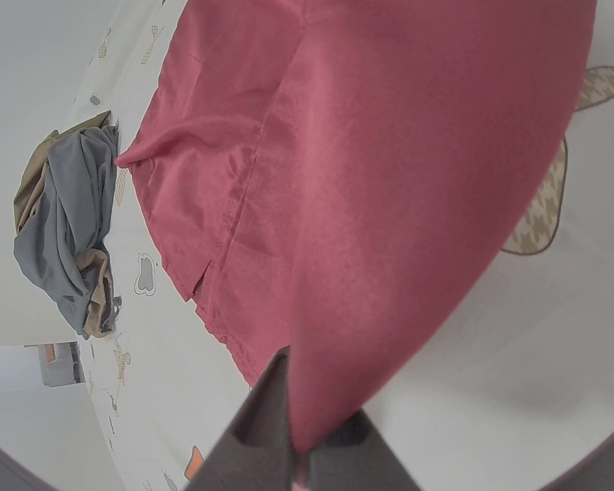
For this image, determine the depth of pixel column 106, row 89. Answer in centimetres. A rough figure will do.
about 44 centimeters
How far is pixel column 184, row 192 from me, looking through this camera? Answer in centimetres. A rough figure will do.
about 15 centimeters
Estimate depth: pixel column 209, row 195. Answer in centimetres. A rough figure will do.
about 14 centimeters
